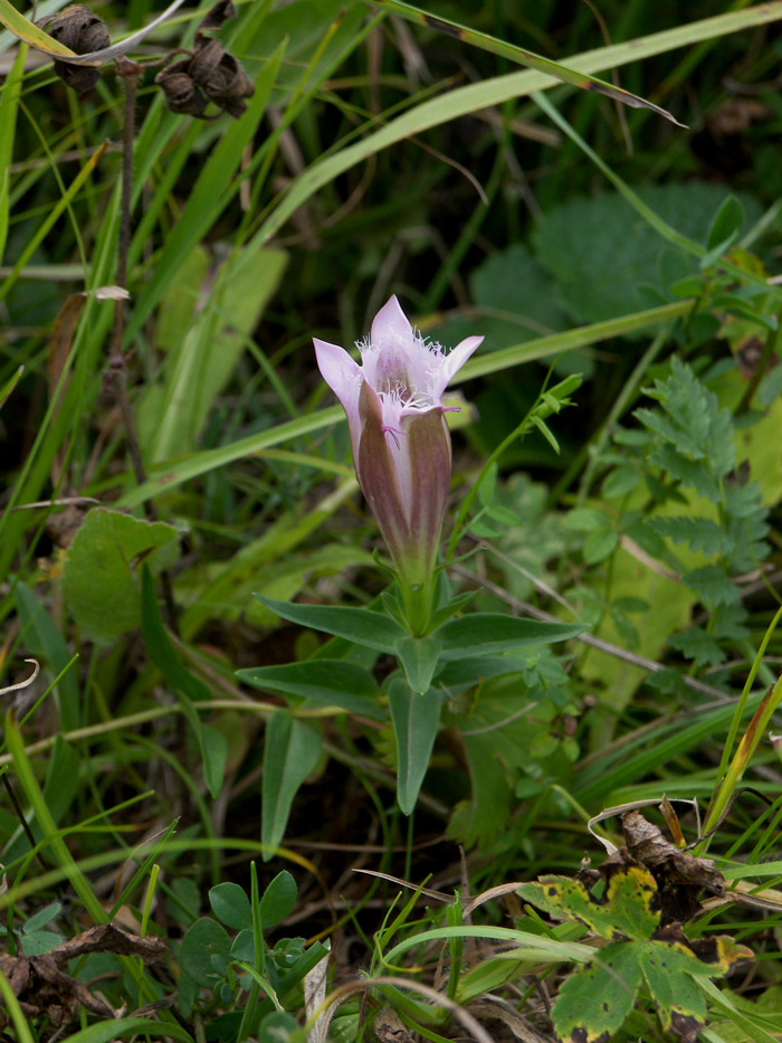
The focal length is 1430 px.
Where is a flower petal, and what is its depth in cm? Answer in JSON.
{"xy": [342, 383], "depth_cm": 20.4}
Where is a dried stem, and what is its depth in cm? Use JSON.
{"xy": [122, 281], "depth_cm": 24.4}
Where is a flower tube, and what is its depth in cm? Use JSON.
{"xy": [399, 433], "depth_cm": 20.2}
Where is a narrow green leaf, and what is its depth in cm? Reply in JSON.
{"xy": [336, 415], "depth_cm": 25.2}
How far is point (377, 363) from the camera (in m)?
0.211
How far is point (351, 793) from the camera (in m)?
0.258
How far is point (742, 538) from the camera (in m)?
0.244
